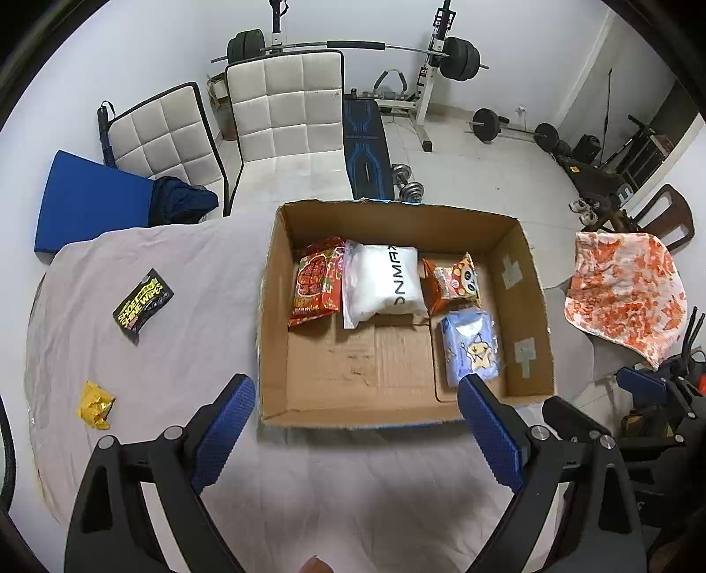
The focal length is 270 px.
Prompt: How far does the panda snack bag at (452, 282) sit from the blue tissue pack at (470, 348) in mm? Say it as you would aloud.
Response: Ninety-one millimetres.

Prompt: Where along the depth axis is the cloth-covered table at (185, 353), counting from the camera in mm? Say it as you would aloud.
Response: Three hundred thirty-seven millimetres.

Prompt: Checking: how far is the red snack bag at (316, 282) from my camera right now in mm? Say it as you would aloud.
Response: Three hundred thirty-eight millimetres.

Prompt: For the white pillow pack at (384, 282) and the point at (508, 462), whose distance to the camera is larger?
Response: The white pillow pack at (384, 282).

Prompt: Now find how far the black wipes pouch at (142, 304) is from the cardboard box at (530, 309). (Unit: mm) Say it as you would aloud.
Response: Five hundred eighty millimetres.

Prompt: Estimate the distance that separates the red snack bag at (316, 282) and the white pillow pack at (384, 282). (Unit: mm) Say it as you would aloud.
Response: Eighty-five millimetres.

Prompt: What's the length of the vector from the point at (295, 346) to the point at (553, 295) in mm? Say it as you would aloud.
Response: Eight hundred fifty-one millimetres.

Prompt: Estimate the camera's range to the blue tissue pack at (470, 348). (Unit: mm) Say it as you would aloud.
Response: Three hundred thirty-two millimetres.

